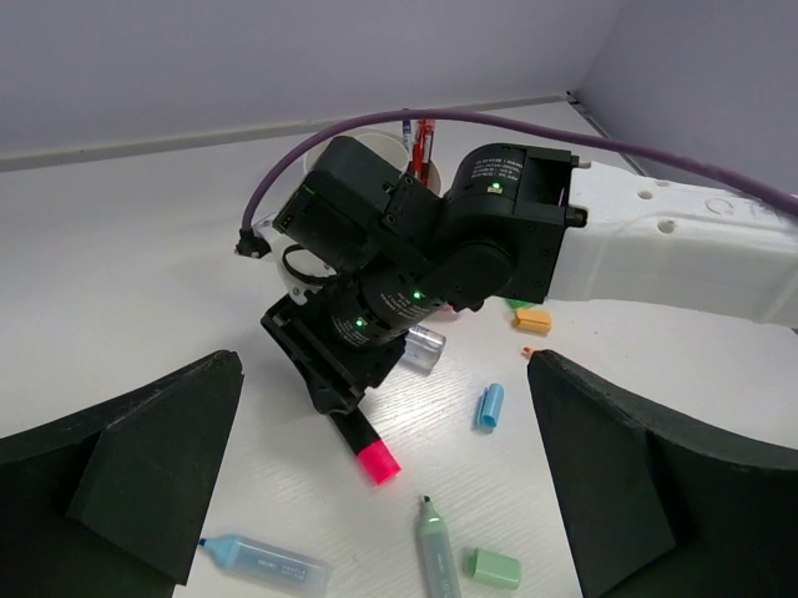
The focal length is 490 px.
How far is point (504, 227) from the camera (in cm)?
24.3
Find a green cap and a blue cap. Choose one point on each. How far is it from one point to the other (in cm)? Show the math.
Green cap: pixel (494, 569), depth ≈ 39.1 cm
Blue cap: pixel (490, 406), depth ≈ 47.2 cm
Offset in the image plane ≈ 11.6 cm
Depth offset = 47.2 − 39.1 = 8.1 cm
Total distance = √(offset in the image plane² + depth offset²) = √(11.6² + 8.1²) = 14.1 cm
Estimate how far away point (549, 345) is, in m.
0.554
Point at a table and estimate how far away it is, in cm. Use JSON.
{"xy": [299, 486], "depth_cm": 40.6}
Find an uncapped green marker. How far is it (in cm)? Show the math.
Pixel: (437, 555)
Edge pixels: (416, 552), (450, 544)
Span in the image = √((450 − 416)² + (552 − 544)²) = 35 px
Physical span ≈ 2.9 cm
Distance from the camera = focal length × physical span / span in the image = 490 × 2.9 / 35 = 40.6 cm
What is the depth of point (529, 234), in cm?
24.2
